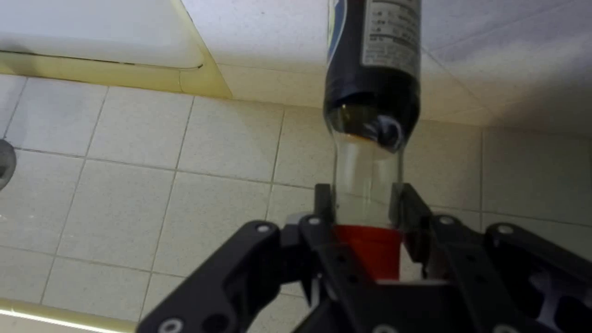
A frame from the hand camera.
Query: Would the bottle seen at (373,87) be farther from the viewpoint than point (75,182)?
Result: No.
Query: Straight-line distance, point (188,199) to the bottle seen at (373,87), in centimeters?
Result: 27.0 centimeters.
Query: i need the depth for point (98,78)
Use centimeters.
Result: 39.6 centimeters.
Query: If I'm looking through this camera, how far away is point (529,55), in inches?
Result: 9.7 inches.
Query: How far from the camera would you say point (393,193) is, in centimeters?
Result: 14.7 centimeters.
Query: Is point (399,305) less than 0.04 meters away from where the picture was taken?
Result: No.
